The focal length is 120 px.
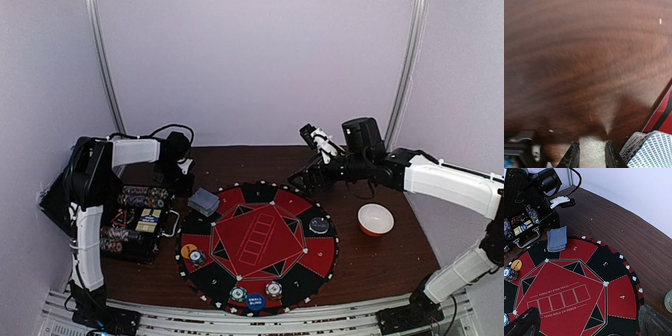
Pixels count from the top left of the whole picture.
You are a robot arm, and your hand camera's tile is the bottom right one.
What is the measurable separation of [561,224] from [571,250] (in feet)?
0.50

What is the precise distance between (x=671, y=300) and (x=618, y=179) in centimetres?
51.6

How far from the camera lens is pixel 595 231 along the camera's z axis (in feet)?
1.48

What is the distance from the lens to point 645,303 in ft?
0.94

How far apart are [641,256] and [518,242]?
462 mm

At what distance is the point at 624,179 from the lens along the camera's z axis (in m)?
0.44

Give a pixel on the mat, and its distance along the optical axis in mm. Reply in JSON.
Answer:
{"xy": [569, 284], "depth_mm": 334}

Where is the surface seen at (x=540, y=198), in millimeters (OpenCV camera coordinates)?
(-146, -163, 322)

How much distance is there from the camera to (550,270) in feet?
1.19

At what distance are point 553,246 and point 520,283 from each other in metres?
0.17

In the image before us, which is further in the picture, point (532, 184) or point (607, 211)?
point (607, 211)

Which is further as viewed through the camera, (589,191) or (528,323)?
(589,191)

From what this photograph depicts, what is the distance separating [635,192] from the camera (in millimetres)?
441

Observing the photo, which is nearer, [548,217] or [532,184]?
[532,184]

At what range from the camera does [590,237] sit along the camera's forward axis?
1.428 ft

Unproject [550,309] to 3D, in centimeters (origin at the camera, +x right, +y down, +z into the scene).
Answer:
(-10.2, 16.0, 29.1)

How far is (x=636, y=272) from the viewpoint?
34.3 cm

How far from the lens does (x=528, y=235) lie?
447 millimetres
